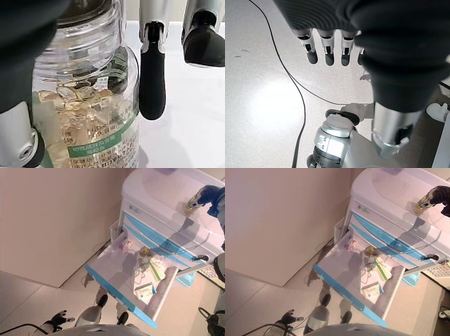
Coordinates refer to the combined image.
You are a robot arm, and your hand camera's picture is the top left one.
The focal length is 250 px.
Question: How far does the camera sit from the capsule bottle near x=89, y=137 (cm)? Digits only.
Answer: 9.7

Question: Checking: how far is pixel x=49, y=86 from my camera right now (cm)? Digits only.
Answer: 8.7

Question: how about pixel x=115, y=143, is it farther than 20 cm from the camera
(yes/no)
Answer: No.

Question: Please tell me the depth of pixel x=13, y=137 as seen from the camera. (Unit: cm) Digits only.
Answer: 6.7

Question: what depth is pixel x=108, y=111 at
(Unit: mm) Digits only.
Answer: 96

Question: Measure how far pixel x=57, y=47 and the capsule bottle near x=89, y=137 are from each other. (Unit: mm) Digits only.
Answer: 37

